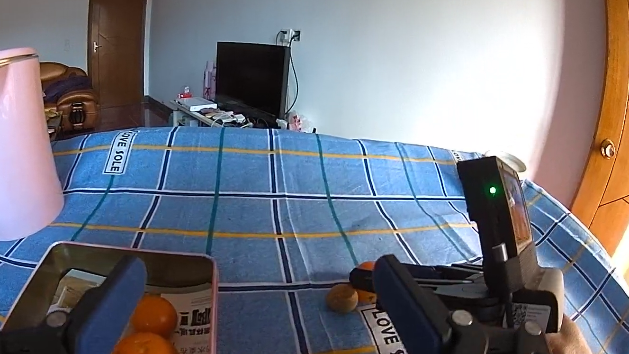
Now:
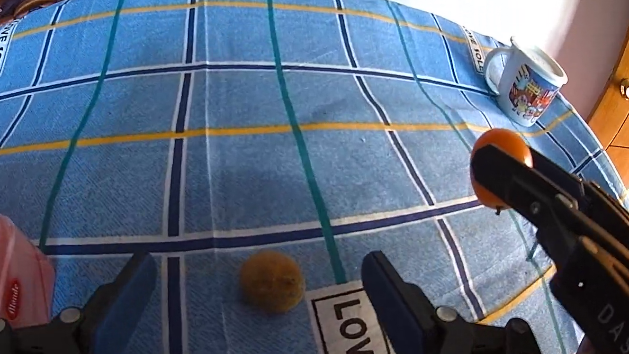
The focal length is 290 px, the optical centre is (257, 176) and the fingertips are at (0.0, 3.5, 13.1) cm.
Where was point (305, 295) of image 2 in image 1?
[357, 308]
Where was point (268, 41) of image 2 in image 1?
[321, 180]
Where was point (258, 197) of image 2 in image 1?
[329, 266]
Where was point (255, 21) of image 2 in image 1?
[312, 166]
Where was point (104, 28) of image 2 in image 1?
[212, 159]
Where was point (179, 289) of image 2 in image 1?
[296, 305]
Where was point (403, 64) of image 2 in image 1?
[406, 189]
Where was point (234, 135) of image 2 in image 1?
[310, 237]
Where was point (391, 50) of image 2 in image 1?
[399, 180]
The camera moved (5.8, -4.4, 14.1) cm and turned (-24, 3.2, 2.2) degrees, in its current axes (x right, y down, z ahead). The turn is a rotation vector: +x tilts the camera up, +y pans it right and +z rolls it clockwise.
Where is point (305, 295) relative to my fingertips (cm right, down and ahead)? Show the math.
Same point in image 1: (357, 308)
Lens distortion: too large to triangulate
Depth by eye ≈ 12.3 cm
Right of the camera ≈ 2.2 cm
Down from the camera ≈ 5.4 cm
Offset = (right, down, depth) - fingertips = (2.2, 5.4, 12.3) - (0.0, 3.5, 13.1) = (2.2, 1.9, -0.8) cm
If I closed now, would that point be between the fingertips? maybe
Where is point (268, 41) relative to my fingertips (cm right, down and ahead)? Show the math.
Same point in image 1: (321, 180)
Lens distortion: small
With the camera's turn undone = (321, 180) rotated by (24, -3.2, -2.2) degrees = (307, 50)
Shift in x = 307 - 268 = 39 px
Pixels from centre = 307 - 257 = 50 px
Depth = (focal length × move right - pixels from centre × move ahead) / shift = (290 × 5.8 - 50 × 14.1) / 39 = (1682 - 705) / 39 = 977 / 39 = 25.1 cm
Right of the camera ≈ 1.0 cm
Down from the camera ≈ -12.7 cm
Offset = (right, down, depth) - fingertips = (1.0, -12.7, 25.1) - (0.0, 3.5, 13.1) = (1.0, -16.2, 12.0) cm
If I closed now, would that point be between the fingertips? no
